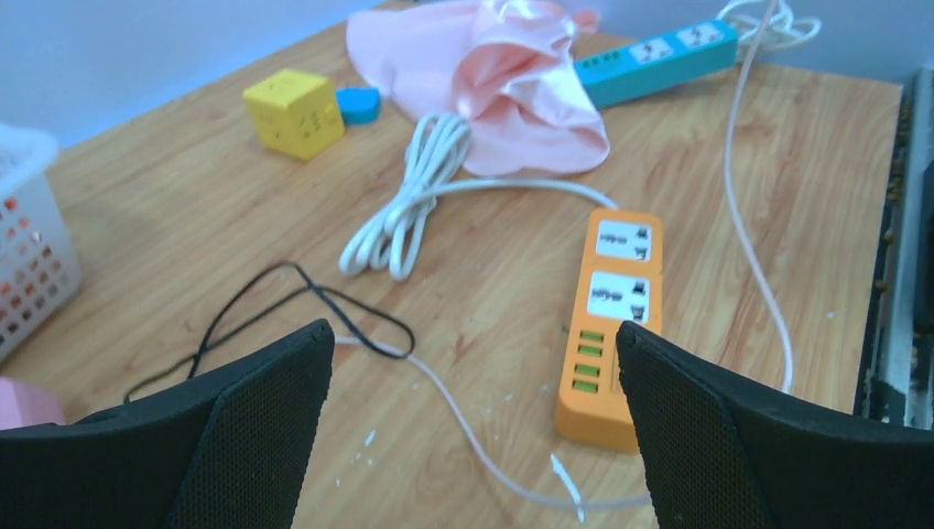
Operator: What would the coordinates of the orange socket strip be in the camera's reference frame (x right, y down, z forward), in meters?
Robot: (0.082, 0.016, 0.275)
